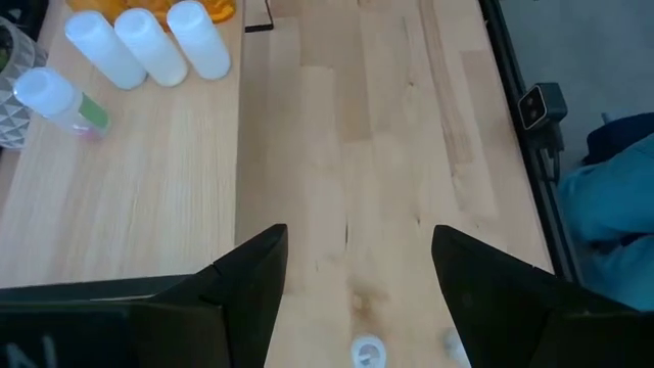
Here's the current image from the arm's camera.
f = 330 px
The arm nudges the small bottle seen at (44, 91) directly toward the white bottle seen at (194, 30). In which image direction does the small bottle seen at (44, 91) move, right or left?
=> Right.
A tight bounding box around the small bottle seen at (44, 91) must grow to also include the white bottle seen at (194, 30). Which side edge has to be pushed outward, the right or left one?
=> Right.
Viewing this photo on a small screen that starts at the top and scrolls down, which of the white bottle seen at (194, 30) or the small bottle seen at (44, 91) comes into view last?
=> The small bottle.
